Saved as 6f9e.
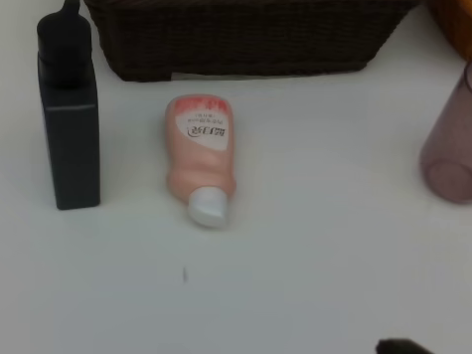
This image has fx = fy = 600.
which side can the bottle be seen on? left
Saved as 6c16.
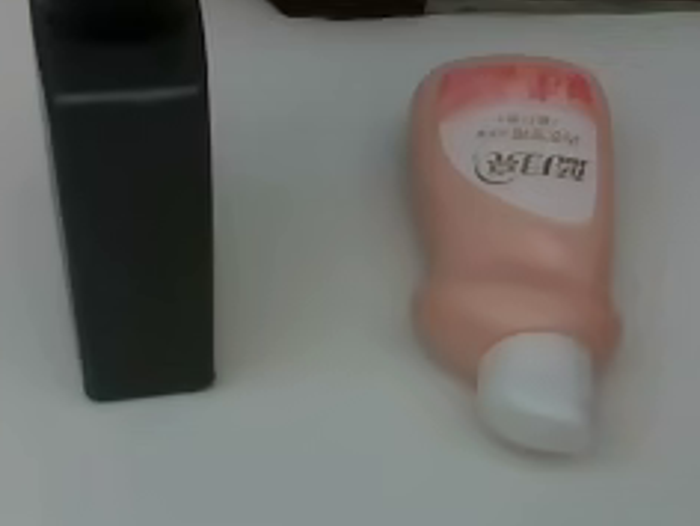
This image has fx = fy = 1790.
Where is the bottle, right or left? right
